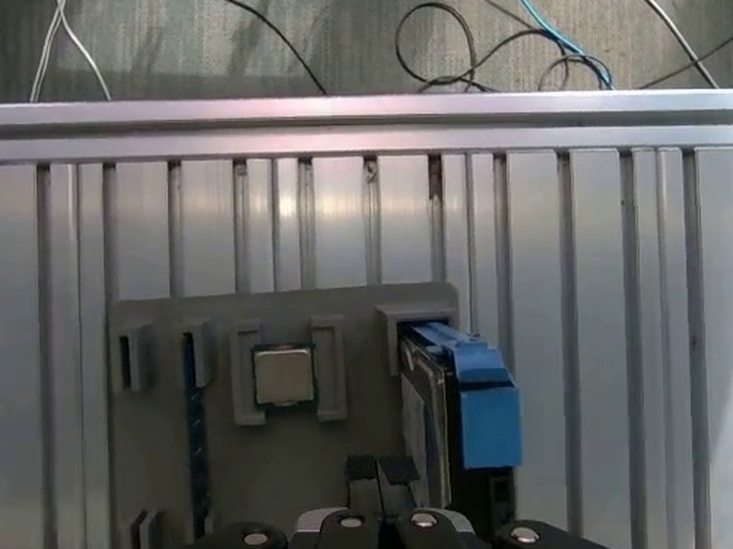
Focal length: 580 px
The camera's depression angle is 86°.
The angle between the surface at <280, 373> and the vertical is 89°.
